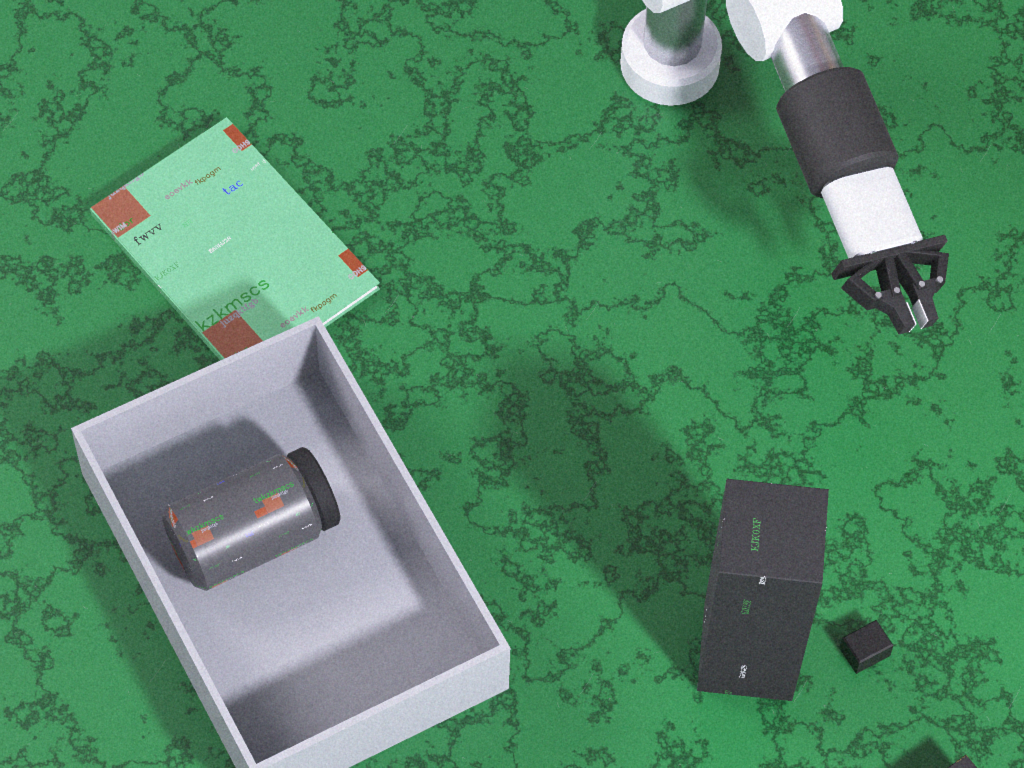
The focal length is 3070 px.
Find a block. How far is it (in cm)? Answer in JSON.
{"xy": [866, 646], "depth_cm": 220.6}
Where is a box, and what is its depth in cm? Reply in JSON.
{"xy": [762, 588], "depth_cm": 204.2}
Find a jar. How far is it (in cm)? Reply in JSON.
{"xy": [250, 518], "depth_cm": 219.5}
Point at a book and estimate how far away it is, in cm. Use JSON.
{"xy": [232, 243], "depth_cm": 236.8}
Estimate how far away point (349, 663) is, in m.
2.214
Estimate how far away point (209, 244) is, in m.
2.367
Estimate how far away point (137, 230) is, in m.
2.372
